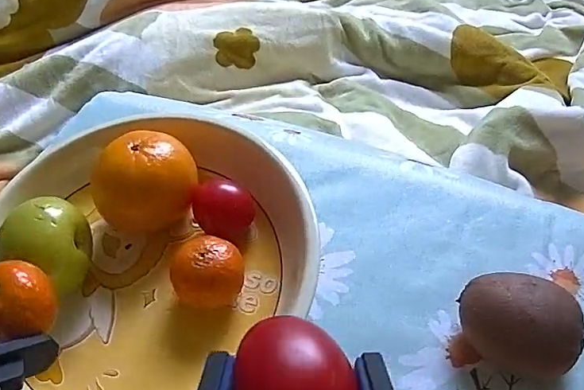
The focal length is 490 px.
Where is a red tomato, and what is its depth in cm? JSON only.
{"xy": [295, 385], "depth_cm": 10.6}
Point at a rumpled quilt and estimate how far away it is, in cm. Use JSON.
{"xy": [370, 21], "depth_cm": 64.2}
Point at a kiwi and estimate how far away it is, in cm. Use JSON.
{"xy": [520, 325], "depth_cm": 20.1}
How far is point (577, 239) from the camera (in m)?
0.26
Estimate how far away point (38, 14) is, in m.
0.66
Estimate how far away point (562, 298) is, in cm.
20.3
